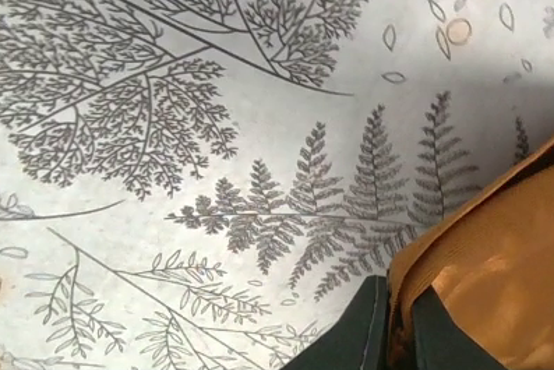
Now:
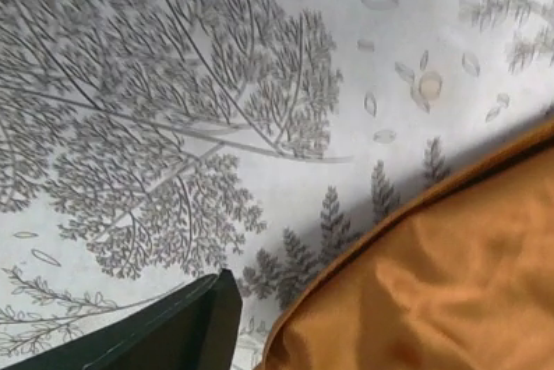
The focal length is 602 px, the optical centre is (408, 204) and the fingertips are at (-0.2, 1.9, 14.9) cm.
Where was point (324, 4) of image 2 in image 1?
out of view
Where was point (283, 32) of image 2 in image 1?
out of view
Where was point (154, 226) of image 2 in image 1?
[101, 129]
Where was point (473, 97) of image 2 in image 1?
[498, 54]
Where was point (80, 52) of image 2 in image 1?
out of view
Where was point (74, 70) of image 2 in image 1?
out of view
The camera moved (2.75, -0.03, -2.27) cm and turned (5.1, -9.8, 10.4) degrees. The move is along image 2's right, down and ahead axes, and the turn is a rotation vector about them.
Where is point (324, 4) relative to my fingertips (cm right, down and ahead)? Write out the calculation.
Same point in image 1: out of view, so can't triangulate
Depth by eye: about 16.5 cm
Right of the camera = (x - centre x) * depth / focal length = (324 - 408) * 16.5 / 602 = -2.3 cm
Down from the camera = (y - centre y) * depth / focal length = (4 - 204) * 16.5 / 602 = -5.5 cm
Offset = (right, down, depth) - fingertips = (-2.3, -5.5, 16.5) - (-0.2, 1.9, 14.9) = (-2.1, -7.4, 1.6) cm
Between the fingers? no
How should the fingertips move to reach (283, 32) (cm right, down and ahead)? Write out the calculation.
Same point in image 1: out of view, so can't triangulate
Depth by eye: about 16.6 cm
Right of the camera = (x - centre x) * depth / focal length = (283 - 408) * 16.6 / 602 = -3.4 cm
Down from the camera = (y - centre y) * depth / focal length = (32 - 204) * 16.6 / 602 = -4.7 cm
Offset = (right, down, depth) - fingertips = (-3.4, -4.7, 16.6) - (-0.2, 1.9, 14.9) = (-3.2, -6.6, 1.7) cm
Between the fingers? no
